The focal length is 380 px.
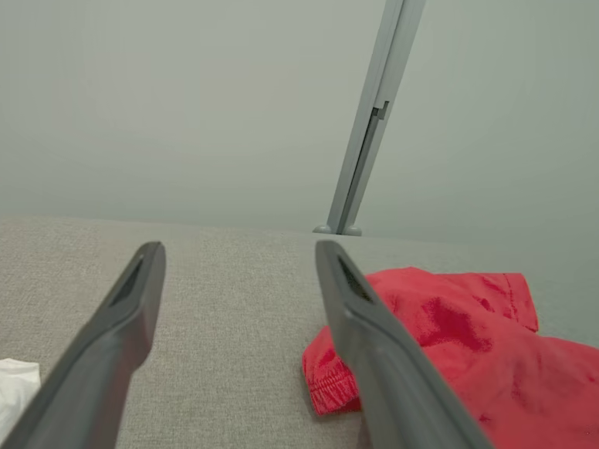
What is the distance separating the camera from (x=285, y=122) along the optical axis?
68.0 centimetres

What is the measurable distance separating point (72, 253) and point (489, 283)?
0.39 meters

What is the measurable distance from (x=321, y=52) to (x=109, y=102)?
360 mm

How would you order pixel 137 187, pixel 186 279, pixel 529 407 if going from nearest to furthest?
pixel 529 407, pixel 186 279, pixel 137 187

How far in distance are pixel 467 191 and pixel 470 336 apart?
69.8 centimetres

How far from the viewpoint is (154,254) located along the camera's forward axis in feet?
0.31

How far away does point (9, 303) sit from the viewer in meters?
0.26

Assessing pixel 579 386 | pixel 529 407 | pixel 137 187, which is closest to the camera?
pixel 529 407

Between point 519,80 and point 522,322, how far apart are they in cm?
58.6

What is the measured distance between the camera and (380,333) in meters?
0.07

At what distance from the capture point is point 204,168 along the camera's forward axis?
68.0 centimetres

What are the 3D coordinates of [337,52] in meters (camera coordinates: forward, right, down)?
(0.647, 0.063, -0.290)

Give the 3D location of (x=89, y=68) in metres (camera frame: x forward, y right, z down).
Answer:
(0.556, -0.329, -0.248)

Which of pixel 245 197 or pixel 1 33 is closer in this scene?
pixel 1 33

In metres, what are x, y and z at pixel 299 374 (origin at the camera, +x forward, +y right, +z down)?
(0.263, 0.000, 0.104)

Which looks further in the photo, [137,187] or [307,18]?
[137,187]

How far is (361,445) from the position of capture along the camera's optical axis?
0.23 m

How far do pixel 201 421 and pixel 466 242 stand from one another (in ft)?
2.72

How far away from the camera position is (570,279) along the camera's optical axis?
0.51 m

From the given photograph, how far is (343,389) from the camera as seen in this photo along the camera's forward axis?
0.22 metres

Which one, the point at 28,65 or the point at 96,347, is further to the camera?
the point at 28,65

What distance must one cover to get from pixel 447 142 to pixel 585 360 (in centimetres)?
57.3

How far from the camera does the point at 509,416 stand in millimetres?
221
